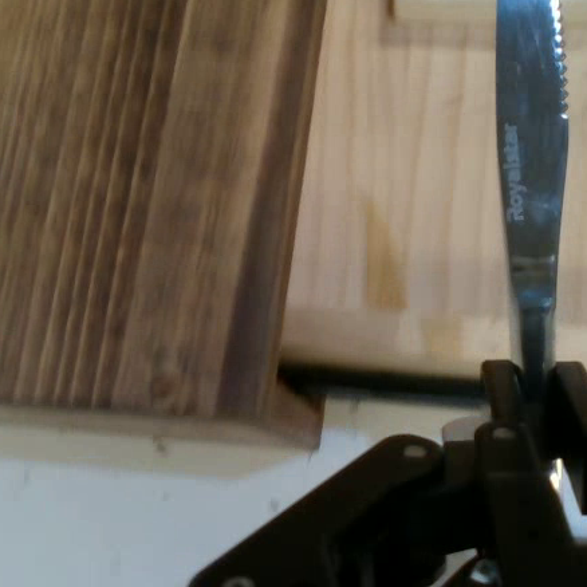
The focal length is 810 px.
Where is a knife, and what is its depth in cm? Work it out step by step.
Position in the image: (530, 47)
Edges: (500, 172), (564, 170)
Apparent span = sqrt((564 - 500)^2 + (172 - 170)^2) = 64 px
True span: about 1.3 cm
Depth = focal length * true span / apparent span = 810 * 1.3 / 64 = 16.5 cm
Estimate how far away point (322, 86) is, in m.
0.411
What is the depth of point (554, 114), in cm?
15.9
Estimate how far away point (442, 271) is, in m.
0.386
